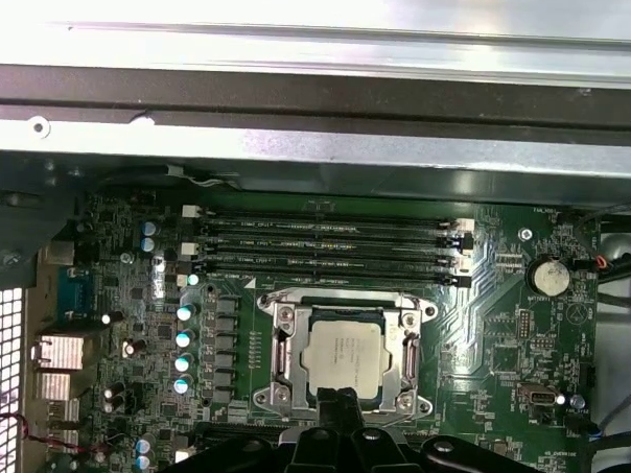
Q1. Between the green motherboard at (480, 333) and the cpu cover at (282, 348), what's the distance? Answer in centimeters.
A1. About 11.3 centimeters.

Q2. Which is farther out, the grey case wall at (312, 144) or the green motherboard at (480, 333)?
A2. The green motherboard.

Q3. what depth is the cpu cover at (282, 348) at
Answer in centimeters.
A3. Looks like 23.0 centimeters.

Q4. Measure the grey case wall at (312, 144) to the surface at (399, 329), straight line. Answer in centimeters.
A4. roughly 16.5 centimeters

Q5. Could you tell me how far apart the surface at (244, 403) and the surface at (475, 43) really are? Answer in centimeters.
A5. My estimate is 25.8 centimeters.

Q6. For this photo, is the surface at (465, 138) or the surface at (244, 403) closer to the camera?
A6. The surface at (465, 138) is the nearer one.

